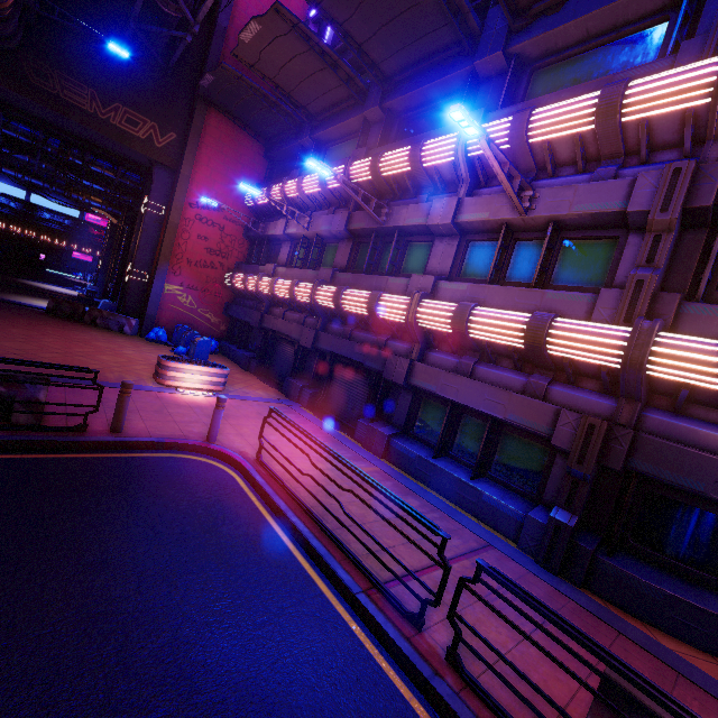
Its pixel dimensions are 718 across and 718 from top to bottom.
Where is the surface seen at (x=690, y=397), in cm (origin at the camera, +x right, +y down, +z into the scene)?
(564, 66, 611)

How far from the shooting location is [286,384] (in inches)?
594

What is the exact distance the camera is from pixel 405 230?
11.8 meters

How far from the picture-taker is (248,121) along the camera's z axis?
19312 mm

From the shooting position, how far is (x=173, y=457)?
742 centimetres

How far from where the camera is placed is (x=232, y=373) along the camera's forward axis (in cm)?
1652

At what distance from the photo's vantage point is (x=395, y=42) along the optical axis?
1152cm

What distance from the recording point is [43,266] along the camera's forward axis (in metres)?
54.0

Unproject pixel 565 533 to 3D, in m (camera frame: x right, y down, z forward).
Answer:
(3.80, 3.20, 6.59)

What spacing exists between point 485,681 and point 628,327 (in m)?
5.88

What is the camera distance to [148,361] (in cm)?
1408

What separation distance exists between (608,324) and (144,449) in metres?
9.49

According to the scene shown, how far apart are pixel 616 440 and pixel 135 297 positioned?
22.7 metres

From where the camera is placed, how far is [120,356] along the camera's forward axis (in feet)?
44.9

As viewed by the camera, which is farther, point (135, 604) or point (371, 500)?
point (371, 500)

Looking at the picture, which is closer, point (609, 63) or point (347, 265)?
point (609, 63)

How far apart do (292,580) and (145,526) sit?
2251 millimetres

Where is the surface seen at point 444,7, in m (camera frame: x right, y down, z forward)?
(2.28, -9.35, 9.55)

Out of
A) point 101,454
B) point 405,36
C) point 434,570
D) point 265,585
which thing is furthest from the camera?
point 405,36

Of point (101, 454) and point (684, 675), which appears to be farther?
point (101, 454)

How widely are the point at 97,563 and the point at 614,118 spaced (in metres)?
11.1

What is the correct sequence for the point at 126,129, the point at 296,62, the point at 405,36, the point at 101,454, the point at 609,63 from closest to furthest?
the point at 101,454
the point at 609,63
the point at 405,36
the point at 296,62
the point at 126,129

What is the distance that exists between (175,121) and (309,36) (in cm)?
1110
